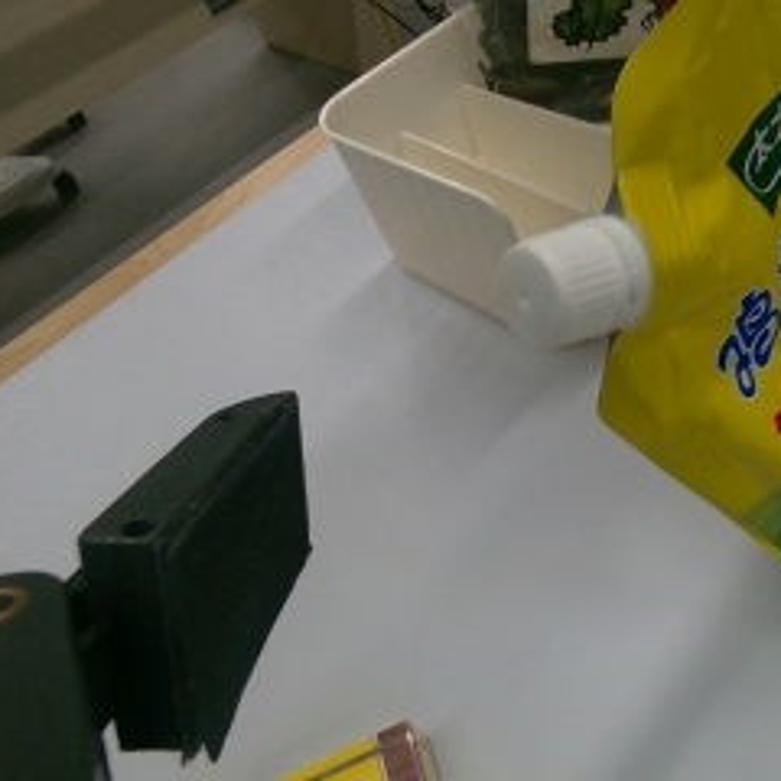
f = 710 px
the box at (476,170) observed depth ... 323 mm
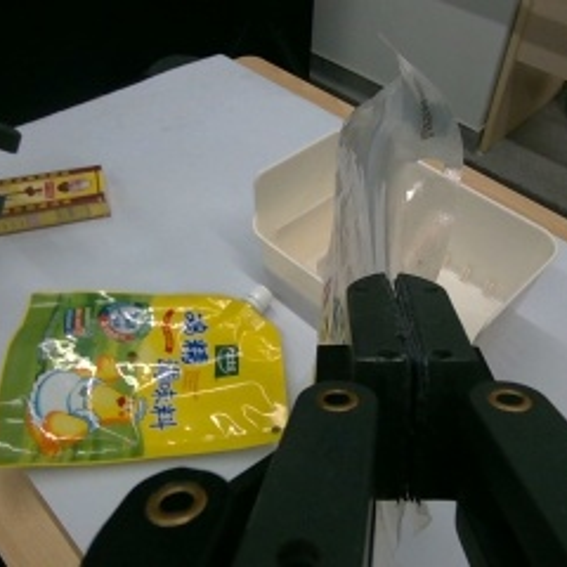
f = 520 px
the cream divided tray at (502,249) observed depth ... 448 mm
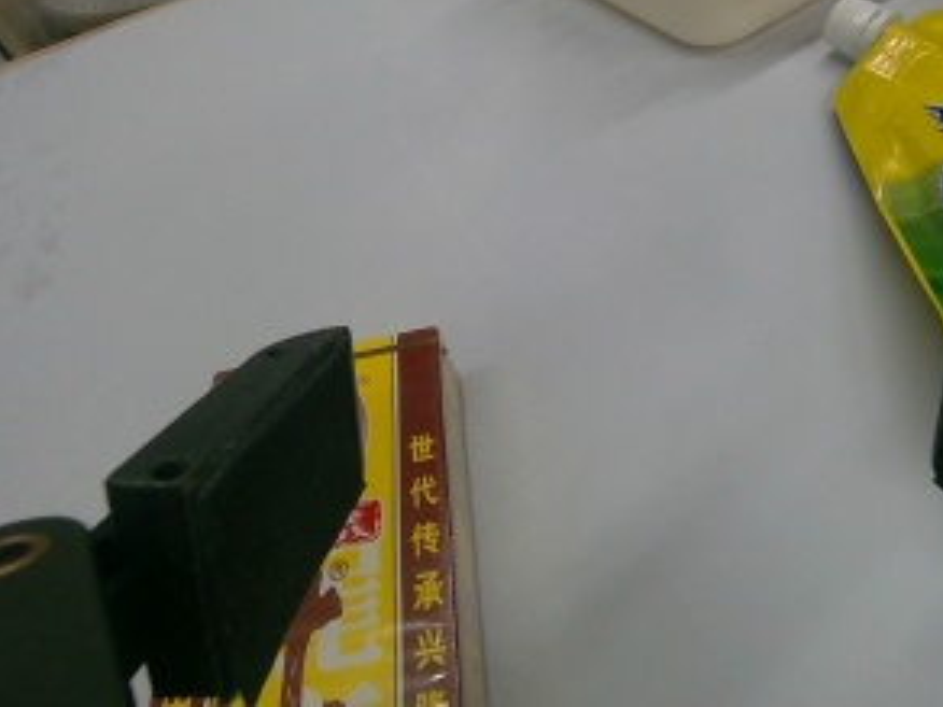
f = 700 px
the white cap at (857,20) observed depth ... 256 mm
